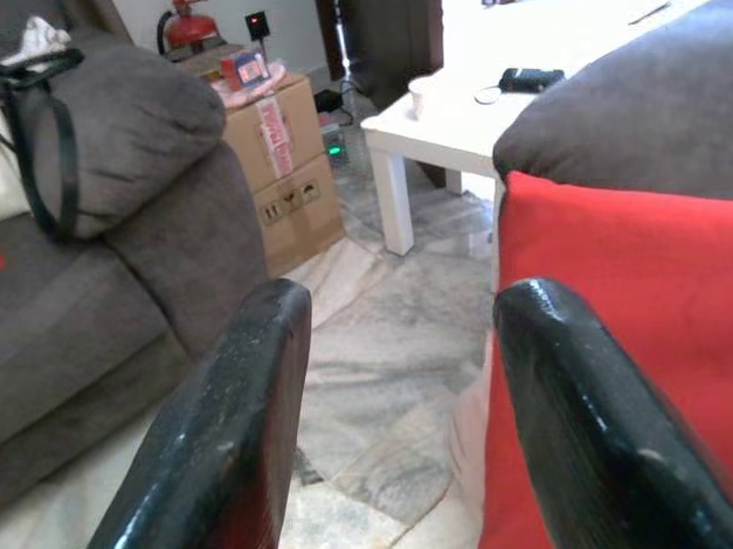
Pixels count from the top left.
**Estimate, in the real 3D scene, the distance from the spot at pixel (619, 255) to the spot at pixel (318, 199). A rough figure will do. Answer in a sentence.**
They're about 87 cm apart.

**Given the spot at pixel (98, 35) and the spot at pixel (318, 199), return the one closer to the camera. Tell me briefly.**
Going with the spot at pixel (98, 35).

**is the camera less than 8.9 cm away from the spot at pixel (146, 442)
Reply YES or NO.**
YES.

**dist the spot at pixel (146, 442) to the spot at pixel (649, 139)? A rough figure will do. Tell me briefly.**
Roughly 45 cm in a straight line.

**If you measured from the camera, how much farther would the spot at pixel (649, 139) be than the spot at pixel (263, 379)? A rough figure will do. Answer in a sentence.**
Depth difference is 33 cm.

**What's the z-distance of the spot at pixel (550, 207) from the camera? A rough figure will do. Answer in a sentence.**
I'd say 34 cm.

